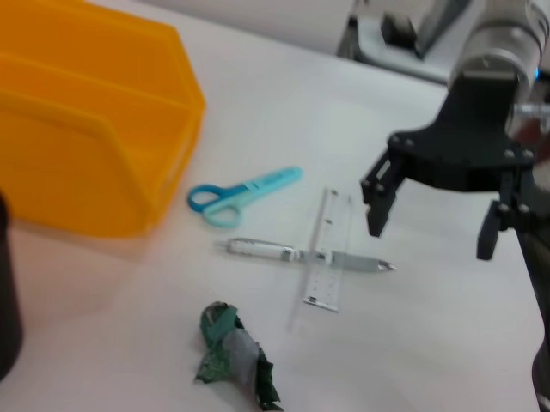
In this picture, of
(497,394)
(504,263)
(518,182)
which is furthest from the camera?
(504,263)

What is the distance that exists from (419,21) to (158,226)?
1.919 meters

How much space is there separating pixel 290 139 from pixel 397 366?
0.260 m

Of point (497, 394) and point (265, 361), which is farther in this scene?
point (497, 394)

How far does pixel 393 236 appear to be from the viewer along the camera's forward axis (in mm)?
467

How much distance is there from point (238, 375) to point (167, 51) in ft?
0.810

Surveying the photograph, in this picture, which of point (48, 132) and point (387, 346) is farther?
point (387, 346)

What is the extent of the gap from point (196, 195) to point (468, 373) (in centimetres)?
25.2

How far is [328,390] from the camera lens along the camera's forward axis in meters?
0.342

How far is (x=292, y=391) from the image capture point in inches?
13.20

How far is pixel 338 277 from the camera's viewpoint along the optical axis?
41.5cm

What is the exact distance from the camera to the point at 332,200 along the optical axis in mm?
482

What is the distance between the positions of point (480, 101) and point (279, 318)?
19.8 cm

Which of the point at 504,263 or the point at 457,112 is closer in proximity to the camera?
the point at 457,112

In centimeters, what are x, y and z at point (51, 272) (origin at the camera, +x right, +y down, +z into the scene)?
(-14.8, 4.4, 35.9)

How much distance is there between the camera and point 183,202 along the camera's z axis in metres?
0.438

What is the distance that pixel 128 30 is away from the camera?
1.305 feet

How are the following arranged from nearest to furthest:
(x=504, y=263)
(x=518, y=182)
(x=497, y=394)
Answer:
(x=518, y=182), (x=497, y=394), (x=504, y=263)

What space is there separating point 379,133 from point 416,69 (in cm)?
147.8

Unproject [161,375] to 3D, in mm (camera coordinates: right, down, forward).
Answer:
(-66, 103, 323)

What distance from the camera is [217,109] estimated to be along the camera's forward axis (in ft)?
1.807

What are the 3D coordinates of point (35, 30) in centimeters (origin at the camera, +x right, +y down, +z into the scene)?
(-17.9, -13.6, 40.4)

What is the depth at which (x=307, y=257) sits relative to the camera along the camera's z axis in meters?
0.416
